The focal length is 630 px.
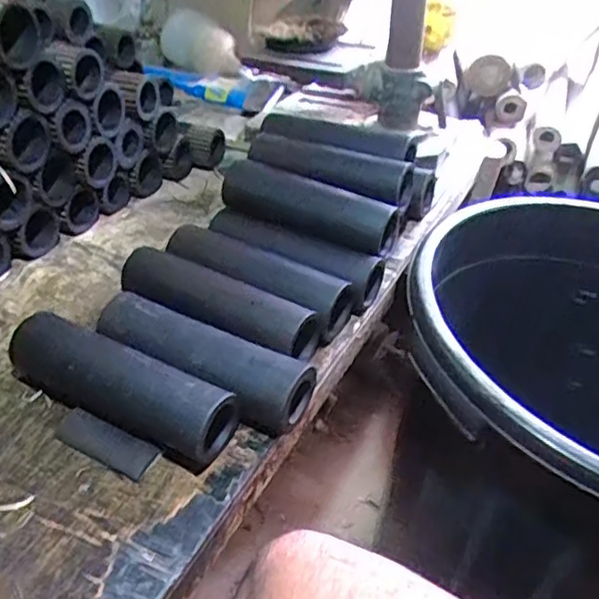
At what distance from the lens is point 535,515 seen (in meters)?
0.555

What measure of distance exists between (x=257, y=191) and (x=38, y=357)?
0.846ft

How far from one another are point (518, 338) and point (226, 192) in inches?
20.99

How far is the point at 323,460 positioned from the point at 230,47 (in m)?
0.714

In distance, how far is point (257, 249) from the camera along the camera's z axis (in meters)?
0.584

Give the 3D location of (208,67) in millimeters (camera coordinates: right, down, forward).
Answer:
(-151, -387, 1049)

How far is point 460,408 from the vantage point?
1.802 feet

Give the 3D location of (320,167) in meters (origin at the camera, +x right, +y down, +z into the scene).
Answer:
(0.022, -0.139, 0.661)

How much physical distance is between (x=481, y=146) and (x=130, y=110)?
20.84 inches

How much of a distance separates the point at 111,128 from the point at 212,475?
1.337 feet

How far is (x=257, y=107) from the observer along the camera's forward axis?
990mm

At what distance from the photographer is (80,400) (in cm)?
47.2

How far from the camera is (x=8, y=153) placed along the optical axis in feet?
1.868

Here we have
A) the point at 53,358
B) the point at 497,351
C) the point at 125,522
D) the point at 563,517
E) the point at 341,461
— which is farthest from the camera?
the point at 341,461

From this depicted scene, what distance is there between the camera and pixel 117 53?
34.49 inches

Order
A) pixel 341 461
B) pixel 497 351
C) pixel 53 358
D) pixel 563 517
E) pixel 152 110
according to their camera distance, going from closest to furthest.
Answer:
pixel 53 358 < pixel 563 517 < pixel 152 110 < pixel 497 351 < pixel 341 461

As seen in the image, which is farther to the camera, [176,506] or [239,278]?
[239,278]

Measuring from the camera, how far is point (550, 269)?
857 mm

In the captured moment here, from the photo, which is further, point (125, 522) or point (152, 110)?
point (152, 110)

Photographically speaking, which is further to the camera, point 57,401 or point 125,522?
point 57,401

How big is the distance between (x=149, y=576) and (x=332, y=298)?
26.6 centimetres

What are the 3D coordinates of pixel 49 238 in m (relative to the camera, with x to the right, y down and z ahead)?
(-0.260, -0.064, 0.654)

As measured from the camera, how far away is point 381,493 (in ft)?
3.417
